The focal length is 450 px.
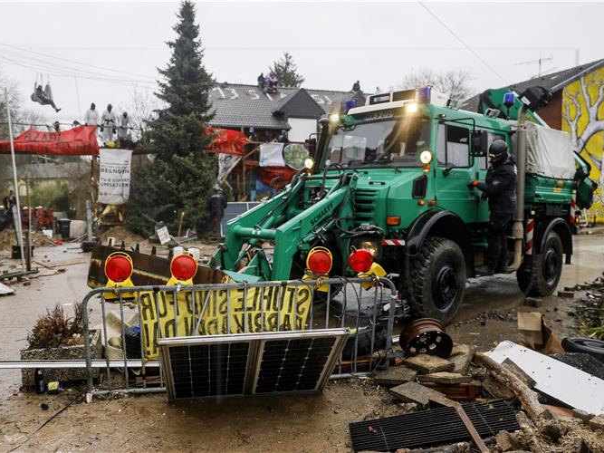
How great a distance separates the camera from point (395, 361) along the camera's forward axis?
171 inches

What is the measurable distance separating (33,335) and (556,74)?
94.2 ft

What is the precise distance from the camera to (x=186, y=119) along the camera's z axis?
1759 cm

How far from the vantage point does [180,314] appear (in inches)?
135

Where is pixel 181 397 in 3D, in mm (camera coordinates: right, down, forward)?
(-956, 1354, 3571)

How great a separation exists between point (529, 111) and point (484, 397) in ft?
18.6

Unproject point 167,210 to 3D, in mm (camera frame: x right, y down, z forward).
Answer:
(-5263, -620, 17551)

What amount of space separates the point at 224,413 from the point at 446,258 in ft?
12.0

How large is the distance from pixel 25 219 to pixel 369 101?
17.5 m

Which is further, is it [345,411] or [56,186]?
[56,186]

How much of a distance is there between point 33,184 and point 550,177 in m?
25.6

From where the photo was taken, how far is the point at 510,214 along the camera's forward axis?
6.50 metres

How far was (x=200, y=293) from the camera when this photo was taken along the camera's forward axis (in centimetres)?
345

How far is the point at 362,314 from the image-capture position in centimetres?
616

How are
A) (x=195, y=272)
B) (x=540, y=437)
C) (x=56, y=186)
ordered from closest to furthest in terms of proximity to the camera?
1. (x=540, y=437)
2. (x=195, y=272)
3. (x=56, y=186)

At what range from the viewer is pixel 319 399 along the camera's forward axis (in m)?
3.80

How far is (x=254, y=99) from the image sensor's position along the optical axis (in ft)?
105

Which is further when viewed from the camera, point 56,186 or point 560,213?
point 56,186

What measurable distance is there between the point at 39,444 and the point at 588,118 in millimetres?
26676

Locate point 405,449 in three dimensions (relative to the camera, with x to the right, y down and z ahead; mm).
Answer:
(678, 1467, 2967)

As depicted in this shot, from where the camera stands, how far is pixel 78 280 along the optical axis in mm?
9873

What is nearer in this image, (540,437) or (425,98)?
(540,437)

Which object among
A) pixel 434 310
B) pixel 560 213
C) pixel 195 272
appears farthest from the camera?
pixel 560 213
